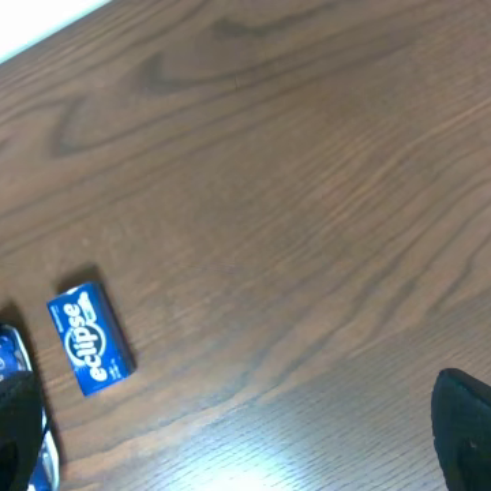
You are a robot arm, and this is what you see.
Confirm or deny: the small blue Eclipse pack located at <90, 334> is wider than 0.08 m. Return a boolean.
False
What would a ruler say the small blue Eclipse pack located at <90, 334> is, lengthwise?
Roughly 0.076 m
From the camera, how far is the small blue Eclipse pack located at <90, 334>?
Roughly 0.329 m
